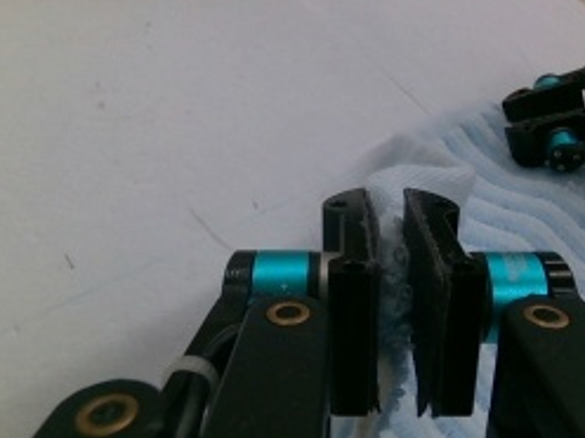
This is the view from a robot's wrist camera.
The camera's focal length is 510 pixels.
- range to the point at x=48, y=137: 19cm
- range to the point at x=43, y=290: 15cm
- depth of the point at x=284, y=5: 29cm
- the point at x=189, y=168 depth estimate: 20cm
